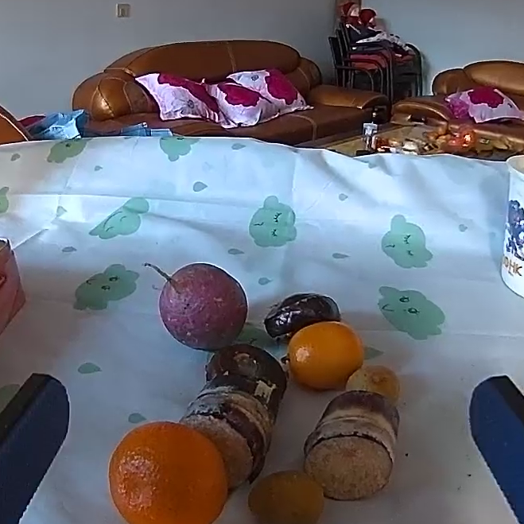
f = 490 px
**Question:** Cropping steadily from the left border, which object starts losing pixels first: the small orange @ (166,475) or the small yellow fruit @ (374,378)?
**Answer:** the small orange

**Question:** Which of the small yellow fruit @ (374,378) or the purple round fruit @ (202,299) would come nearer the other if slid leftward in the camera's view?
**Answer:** the small yellow fruit

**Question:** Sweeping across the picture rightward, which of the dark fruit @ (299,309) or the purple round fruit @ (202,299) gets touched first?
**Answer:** the purple round fruit

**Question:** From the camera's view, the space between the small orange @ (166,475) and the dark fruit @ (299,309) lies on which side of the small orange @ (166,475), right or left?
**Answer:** right

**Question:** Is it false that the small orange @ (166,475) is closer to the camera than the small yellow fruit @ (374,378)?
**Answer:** no

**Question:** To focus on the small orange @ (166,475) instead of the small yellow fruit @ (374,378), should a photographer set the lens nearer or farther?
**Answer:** nearer

